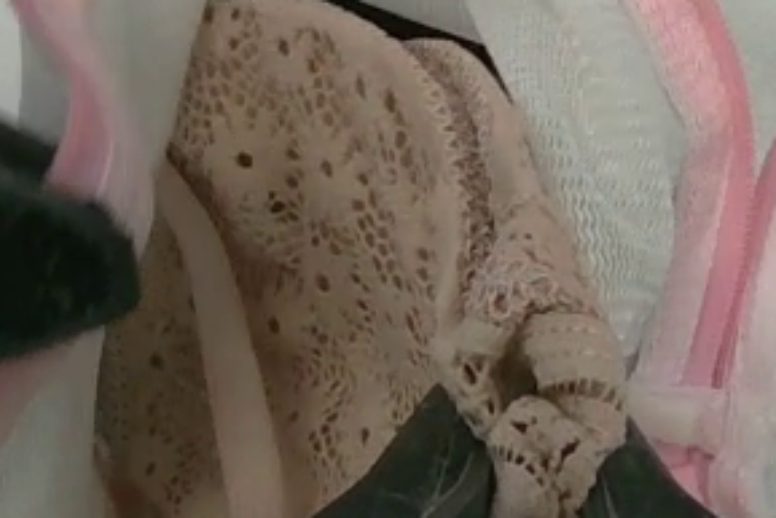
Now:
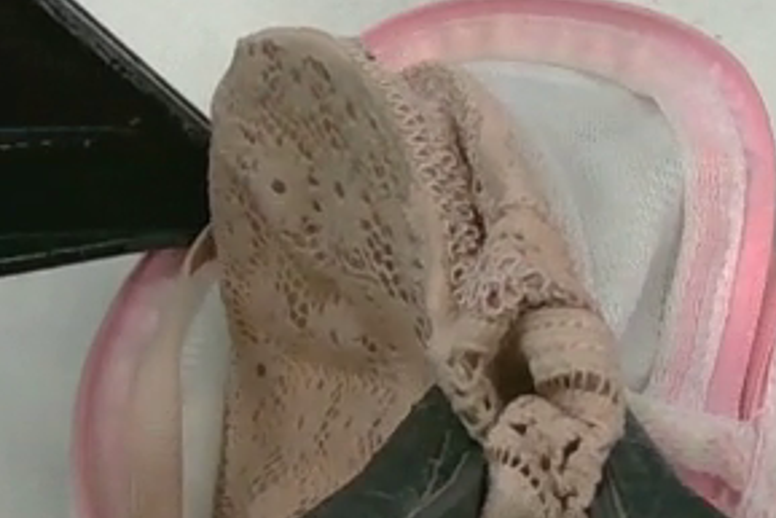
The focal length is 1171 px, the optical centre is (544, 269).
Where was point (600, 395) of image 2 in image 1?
moved
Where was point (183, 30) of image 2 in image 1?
out of view
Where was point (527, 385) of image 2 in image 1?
moved
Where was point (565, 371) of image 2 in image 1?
moved
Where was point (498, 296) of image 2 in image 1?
moved
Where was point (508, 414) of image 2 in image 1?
moved
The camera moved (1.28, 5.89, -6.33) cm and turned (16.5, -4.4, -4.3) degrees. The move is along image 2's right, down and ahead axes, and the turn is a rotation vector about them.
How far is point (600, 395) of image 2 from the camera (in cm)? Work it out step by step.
In image 1: it moved, so can't triangulate
Estimated depth ≈ 11.6 cm
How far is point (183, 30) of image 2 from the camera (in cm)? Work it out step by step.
In image 1: out of view, so can't triangulate
Estimated depth ≈ 40.2 cm
